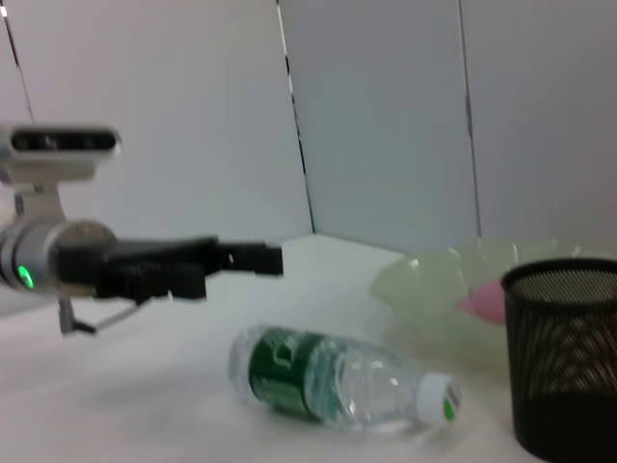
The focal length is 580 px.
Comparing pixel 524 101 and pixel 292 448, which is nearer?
pixel 292 448

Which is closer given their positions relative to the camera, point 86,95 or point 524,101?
point 524,101

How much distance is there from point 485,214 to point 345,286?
0.613 feet

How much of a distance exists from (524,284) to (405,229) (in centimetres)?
43.4

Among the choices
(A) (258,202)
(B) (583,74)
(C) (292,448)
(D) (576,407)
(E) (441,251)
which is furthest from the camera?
(A) (258,202)

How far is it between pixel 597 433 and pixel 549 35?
0.38 meters

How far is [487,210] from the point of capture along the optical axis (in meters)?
0.67

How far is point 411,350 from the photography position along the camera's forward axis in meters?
0.52

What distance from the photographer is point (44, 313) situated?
784 mm

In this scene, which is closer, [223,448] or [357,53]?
[223,448]

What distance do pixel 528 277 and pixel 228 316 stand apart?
384mm

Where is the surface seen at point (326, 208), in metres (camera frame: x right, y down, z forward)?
(0.019, -0.041, 0.978)

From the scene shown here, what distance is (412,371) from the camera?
0.39 metres

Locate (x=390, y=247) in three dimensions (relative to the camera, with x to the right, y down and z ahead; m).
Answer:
(0.111, 0.021, 0.849)

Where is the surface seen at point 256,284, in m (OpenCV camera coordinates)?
(-0.078, 0.069, 0.786)

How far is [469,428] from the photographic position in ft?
1.28

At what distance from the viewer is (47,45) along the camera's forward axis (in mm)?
791

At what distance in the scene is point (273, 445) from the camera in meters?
0.40

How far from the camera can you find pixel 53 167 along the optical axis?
0.43m

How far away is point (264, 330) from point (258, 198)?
0.54 m

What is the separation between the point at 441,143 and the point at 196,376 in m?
0.39

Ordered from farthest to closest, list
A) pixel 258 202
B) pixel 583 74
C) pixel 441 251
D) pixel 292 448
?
pixel 258 202 > pixel 441 251 > pixel 583 74 > pixel 292 448

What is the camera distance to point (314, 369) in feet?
1.32
